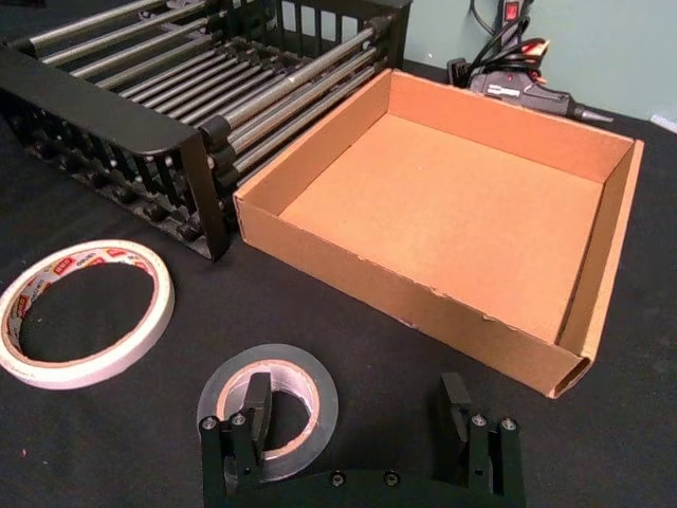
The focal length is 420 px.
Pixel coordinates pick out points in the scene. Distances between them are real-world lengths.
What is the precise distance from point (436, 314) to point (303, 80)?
6.64 inches

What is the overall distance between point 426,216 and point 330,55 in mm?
128

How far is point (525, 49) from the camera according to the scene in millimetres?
360

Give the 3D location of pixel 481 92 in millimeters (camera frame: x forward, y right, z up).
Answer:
(368, 125, 149)

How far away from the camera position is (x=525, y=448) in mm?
189

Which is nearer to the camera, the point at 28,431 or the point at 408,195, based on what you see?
the point at 28,431

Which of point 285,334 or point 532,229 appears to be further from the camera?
point 532,229

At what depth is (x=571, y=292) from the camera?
9.79 inches

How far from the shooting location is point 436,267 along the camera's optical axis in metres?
0.260

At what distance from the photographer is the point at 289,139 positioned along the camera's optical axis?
0.936ft

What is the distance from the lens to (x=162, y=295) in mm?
228

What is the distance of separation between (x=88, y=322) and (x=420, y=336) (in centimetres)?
18.5

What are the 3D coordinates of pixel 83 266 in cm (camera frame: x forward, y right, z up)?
(25.6, -16.0, -0.4)

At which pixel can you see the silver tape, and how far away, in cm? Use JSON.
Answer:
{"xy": [322, 382], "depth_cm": 19.5}

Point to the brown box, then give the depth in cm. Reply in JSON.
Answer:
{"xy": [350, 275], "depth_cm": 23.0}

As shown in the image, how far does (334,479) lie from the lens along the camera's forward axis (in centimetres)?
12.0

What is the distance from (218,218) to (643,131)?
1.226 ft

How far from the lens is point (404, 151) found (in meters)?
0.340

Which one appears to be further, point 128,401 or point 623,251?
point 623,251
